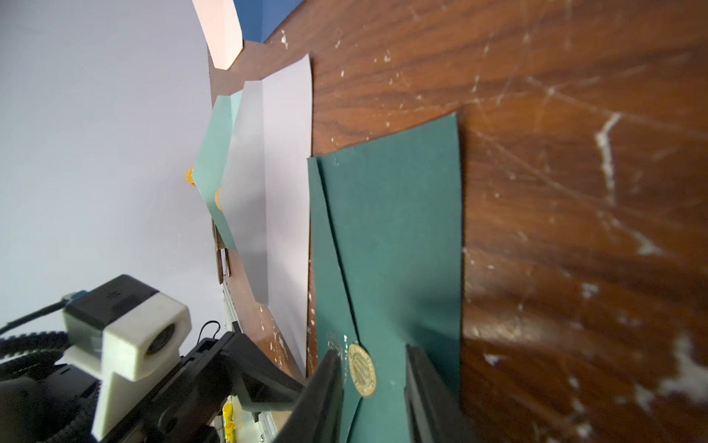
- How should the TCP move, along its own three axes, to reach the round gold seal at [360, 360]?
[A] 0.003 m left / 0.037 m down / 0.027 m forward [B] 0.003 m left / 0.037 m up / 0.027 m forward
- A
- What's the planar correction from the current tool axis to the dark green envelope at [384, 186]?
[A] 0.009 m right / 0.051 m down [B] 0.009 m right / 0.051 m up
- B
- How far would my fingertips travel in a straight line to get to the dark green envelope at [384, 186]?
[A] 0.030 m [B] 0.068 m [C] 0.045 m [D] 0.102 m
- B
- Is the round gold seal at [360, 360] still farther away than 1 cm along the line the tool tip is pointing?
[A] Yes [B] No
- A
